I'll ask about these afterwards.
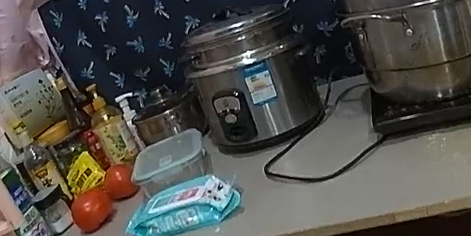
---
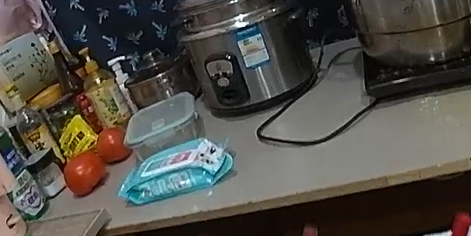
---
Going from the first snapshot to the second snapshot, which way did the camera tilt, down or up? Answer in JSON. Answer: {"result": "down"}
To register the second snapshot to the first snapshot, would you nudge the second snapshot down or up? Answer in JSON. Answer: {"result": "down"}
